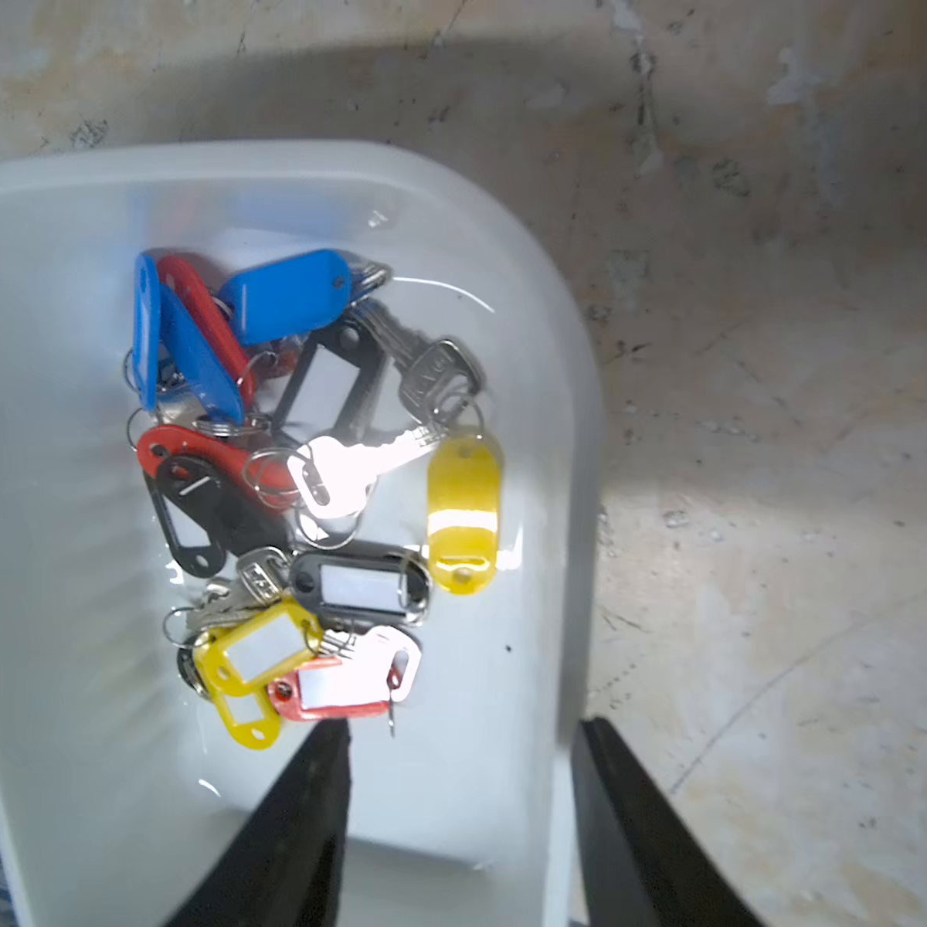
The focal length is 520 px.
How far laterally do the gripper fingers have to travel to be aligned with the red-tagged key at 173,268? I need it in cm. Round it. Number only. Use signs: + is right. -8
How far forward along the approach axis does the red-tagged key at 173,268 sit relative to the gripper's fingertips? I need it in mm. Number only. 96
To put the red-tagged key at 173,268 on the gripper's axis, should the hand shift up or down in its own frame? up
